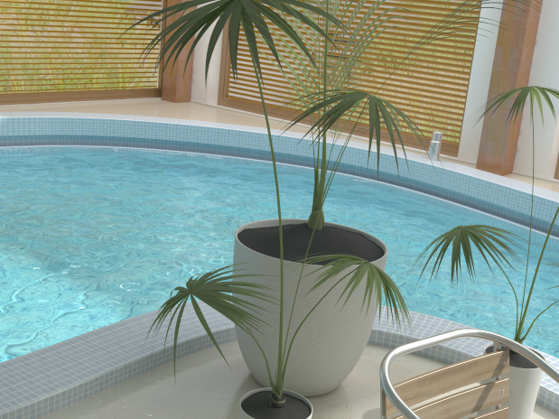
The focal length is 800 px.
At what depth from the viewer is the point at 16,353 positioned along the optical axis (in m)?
4.12

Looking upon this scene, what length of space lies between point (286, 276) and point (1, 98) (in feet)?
25.3

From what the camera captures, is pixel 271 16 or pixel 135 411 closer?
pixel 271 16

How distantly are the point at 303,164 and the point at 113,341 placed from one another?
5.97 metres

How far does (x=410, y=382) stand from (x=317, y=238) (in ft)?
3.97

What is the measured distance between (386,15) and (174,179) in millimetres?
3728

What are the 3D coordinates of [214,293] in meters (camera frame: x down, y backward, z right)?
(0.26, -2.47, -0.20)

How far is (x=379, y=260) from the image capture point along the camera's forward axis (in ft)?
10.7

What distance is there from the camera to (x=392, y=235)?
6905mm

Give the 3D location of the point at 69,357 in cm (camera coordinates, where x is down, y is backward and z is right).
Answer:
(63, -340, -89)

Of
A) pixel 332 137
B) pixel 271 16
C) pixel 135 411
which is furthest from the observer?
pixel 332 137

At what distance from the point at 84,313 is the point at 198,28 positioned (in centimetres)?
298

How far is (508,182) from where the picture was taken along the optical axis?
787cm

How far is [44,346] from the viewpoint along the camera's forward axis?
4224 millimetres

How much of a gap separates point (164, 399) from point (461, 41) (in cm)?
722

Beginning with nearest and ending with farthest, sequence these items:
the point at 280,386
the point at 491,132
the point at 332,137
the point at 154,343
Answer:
the point at 280,386
the point at 154,343
the point at 491,132
the point at 332,137

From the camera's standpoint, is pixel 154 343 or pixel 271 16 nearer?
pixel 271 16

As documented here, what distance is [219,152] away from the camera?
9.52m

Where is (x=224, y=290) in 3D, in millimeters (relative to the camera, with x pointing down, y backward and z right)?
(250, -2478, -171)

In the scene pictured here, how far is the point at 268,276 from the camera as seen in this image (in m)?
3.19

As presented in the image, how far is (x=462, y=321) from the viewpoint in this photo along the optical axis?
515 cm

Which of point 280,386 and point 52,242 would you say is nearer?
point 280,386

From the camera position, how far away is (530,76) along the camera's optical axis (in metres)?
8.49
